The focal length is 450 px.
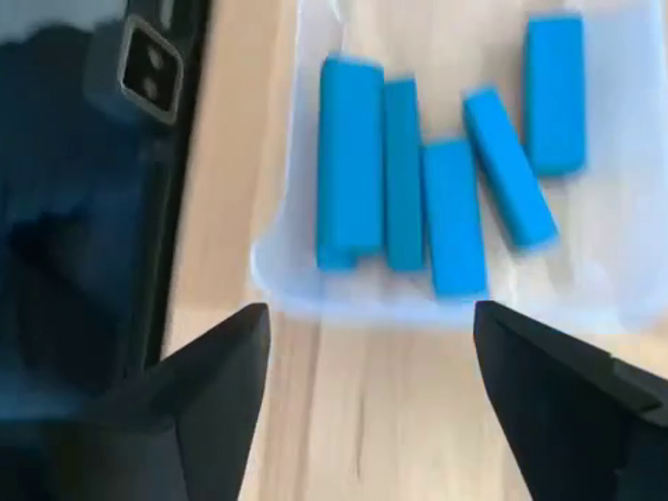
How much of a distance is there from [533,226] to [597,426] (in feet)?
0.461

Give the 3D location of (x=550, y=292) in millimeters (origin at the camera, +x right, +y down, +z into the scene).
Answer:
(101, 20, 211)

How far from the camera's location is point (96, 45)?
232 millimetres

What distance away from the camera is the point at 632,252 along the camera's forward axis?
20.5 centimetres

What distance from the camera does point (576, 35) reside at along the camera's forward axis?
0.672ft

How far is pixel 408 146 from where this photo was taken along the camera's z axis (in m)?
0.214

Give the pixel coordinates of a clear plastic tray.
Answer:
(656, 209)

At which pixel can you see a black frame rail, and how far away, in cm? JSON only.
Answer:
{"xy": [169, 181], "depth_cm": 27.0}

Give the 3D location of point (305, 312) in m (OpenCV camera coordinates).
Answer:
(-0.015, 0.033, 0.240)

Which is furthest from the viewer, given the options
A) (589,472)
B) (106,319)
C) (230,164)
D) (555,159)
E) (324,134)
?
(106,319)

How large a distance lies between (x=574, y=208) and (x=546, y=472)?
0.166m

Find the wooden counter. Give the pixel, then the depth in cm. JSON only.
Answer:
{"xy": [343, 416], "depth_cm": 22.7}

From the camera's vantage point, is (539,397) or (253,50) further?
(253,50)

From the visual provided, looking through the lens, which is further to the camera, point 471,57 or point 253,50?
point 253,50

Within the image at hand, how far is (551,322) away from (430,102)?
12.6 centimetres

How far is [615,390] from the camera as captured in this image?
0.211 ft

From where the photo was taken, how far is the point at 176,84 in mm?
264

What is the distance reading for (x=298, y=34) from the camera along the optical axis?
267mm

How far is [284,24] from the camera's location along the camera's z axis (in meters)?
0.271

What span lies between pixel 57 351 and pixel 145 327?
306 millimetres
